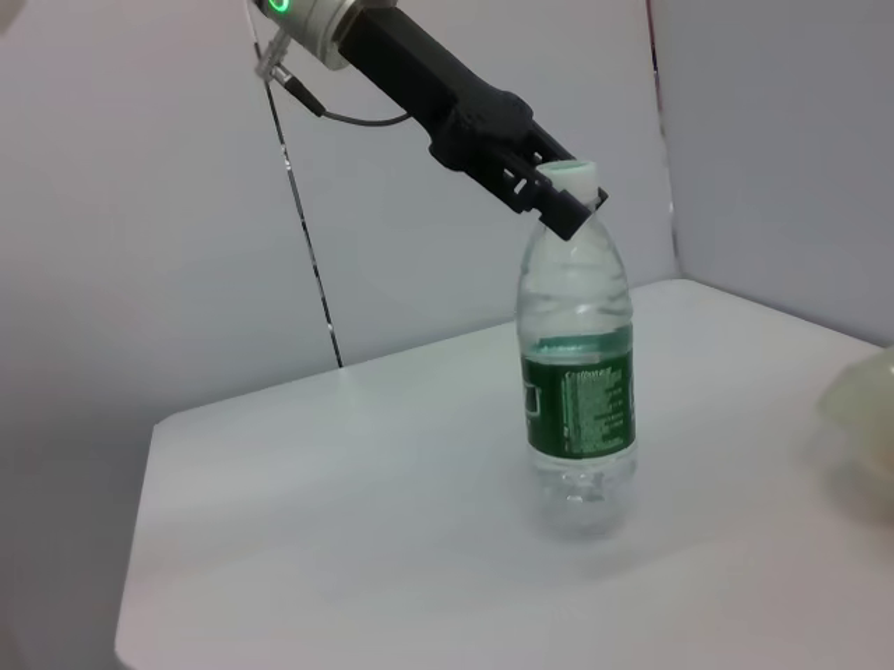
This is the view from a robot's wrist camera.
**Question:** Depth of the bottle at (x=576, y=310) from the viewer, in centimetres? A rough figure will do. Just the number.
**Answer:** 45

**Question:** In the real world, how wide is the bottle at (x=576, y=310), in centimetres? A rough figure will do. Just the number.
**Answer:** 6

